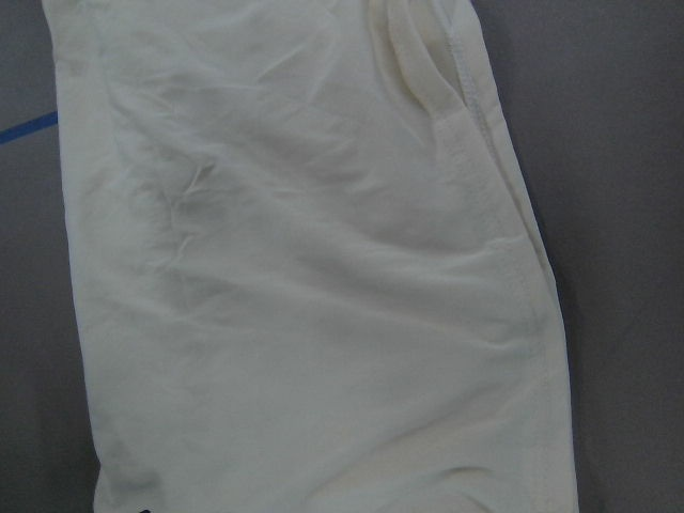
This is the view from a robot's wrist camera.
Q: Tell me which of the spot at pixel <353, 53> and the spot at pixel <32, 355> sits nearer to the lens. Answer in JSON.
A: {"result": "spot at pixel <353, 53>"}
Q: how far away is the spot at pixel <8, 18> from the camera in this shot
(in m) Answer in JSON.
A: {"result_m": 0.400}
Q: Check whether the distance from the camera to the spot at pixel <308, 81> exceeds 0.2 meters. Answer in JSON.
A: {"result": true}
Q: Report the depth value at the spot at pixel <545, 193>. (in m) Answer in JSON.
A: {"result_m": 0.279}
